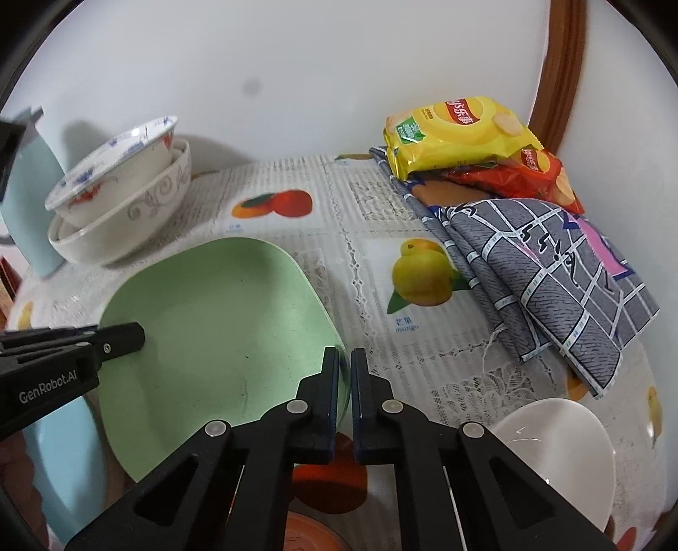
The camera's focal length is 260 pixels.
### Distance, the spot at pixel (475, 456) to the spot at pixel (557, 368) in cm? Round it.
16 cm

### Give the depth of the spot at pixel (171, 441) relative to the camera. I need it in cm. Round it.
11 cm

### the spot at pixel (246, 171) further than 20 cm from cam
Yes

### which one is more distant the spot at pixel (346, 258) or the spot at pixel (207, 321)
The spot at pixel (346, 258)

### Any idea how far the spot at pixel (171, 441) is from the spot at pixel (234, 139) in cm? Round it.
35 cm

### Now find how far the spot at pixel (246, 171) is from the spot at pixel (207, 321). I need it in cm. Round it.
23 cm

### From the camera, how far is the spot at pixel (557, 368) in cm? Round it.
15 cm

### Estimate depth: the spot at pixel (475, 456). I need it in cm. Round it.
5 cm

